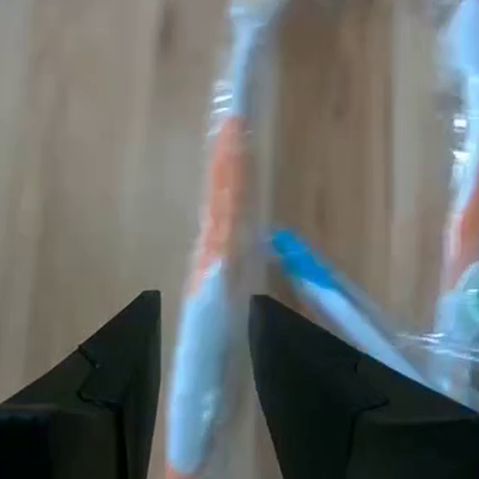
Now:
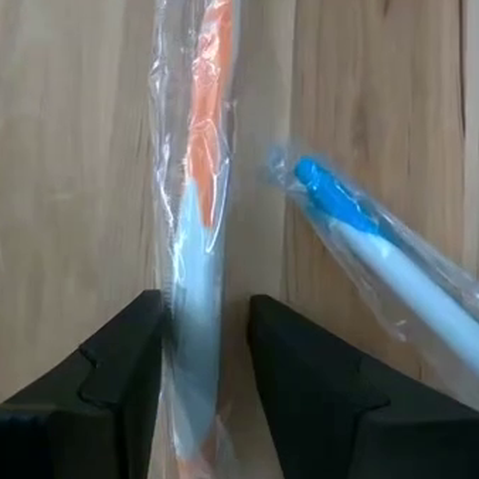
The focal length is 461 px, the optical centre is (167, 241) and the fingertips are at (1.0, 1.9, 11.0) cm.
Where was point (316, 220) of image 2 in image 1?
[289, 276]
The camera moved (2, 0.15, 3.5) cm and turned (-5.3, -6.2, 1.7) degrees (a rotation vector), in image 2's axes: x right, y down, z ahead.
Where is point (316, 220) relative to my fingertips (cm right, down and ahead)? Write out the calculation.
Match in image 1: (289, 276)
Lens distortion: small
Corrected for the turn = (289, 276) rotated by (5.3, 6.2, -1.7) degrees = (344, 229)
Parallax in x = 344 - 316 = 28 px
Pixels from centre = 344 - 167 = 177 px
Depth = (focal length × move right - pixels from centre × move ahead) / parallax = (461 × 2 - 177 × 3.5) / 28 = (922 - 619.5) / 28 = 302.5 / 28 = 10.8 cm
Right of the camera = (x - centre x) × depth / focal length = (316 - 167) × 10.8 / 461 = 3.5 cm
Down from the camera = (y - centre y) × depth / focal length = (220 - 241) × 10.8 / 461 = -0.5 cm
Offset = (right, down, depth) - fingertips = (3.5, -0.5, 10.8) - (1.0, 1.9, 11.0) = (2.5, -2.4, -0.2) cm
If I closed now, would that point be between the fingertips? no
